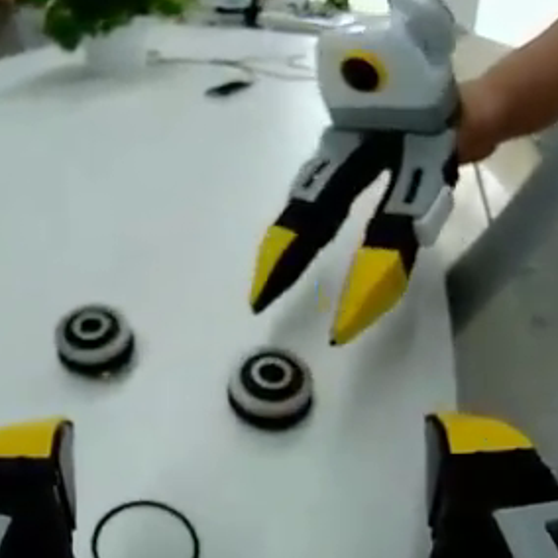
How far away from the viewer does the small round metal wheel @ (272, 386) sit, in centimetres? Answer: 18.5 centimetres
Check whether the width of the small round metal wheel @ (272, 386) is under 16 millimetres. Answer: nope
